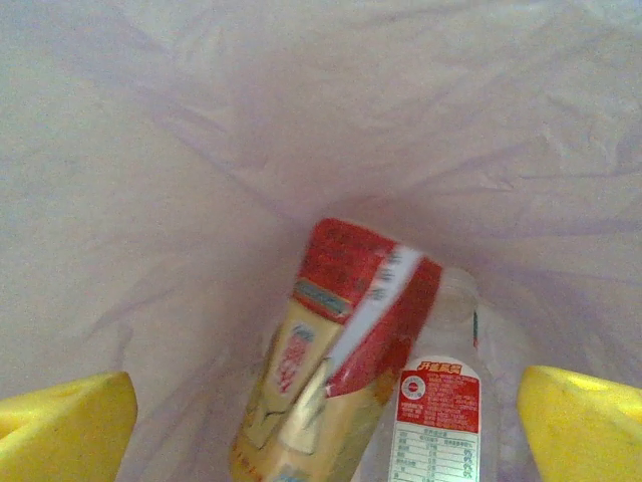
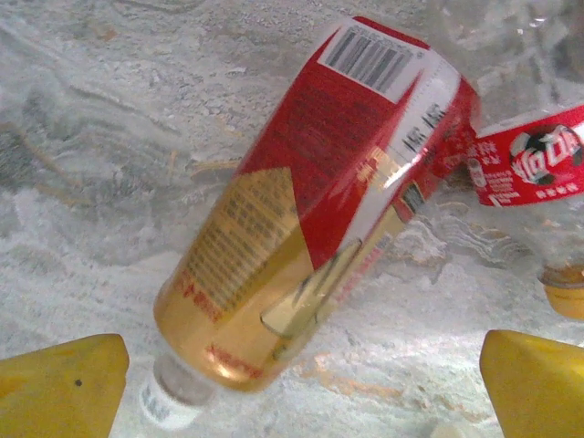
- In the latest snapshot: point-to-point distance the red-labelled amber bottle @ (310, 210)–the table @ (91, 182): 13 centimeters
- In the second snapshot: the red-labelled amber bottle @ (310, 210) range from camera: 12 centimeters
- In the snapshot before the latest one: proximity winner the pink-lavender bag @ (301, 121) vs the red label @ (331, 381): The pink-lavender bag
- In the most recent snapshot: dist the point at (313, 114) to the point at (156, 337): 15 centimeters
